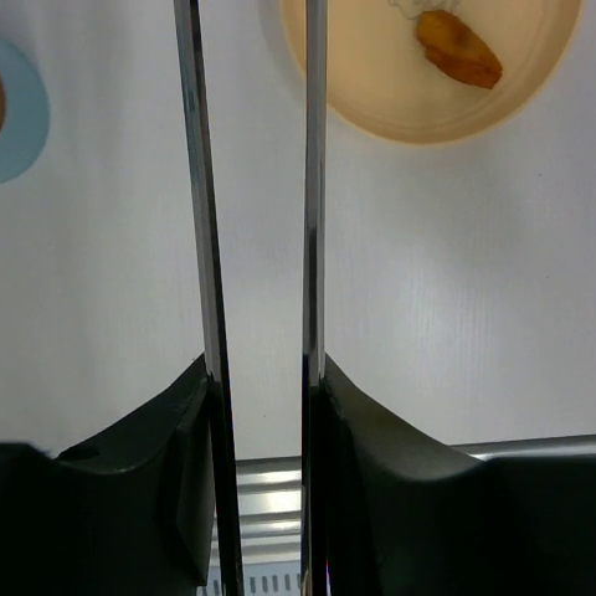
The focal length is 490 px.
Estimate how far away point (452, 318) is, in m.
0.38
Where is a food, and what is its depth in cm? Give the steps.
Pixel: (456, 49)
Endpoints: (441, 70), (473, 32)
Size in the image = √((473 - 441)² + (70 - 32)²) = 50 px
Actual size ≈ 3.1 cm
Distance from the camera = focal length × actual size / size in the image = 490 × 3.1 / 50 = 30.4 cm
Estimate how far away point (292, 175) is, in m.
0.36
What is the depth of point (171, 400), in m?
0.10
